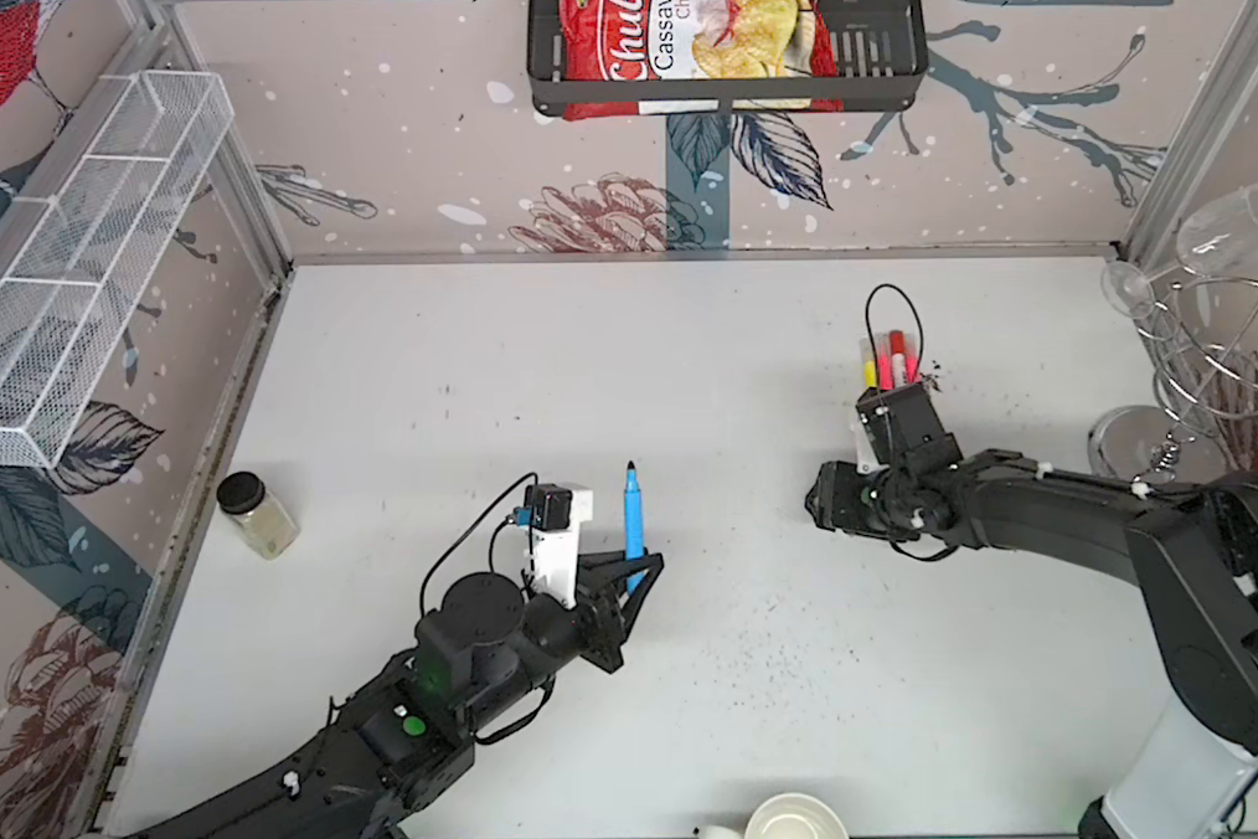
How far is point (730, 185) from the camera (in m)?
1.201
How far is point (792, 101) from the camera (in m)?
0.915
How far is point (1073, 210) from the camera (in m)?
1.218
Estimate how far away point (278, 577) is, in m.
0.952
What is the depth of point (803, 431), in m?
1.083
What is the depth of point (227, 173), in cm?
113.4
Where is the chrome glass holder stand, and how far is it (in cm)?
(1243, 359), 103.2 cm
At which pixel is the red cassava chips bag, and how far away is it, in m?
(650, 24), 0.899 m
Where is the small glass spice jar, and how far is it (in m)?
(248, 503), 0.884 m
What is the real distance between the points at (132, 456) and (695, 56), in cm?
72.6
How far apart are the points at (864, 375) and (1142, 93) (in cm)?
47.4
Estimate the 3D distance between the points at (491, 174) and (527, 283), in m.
0.162
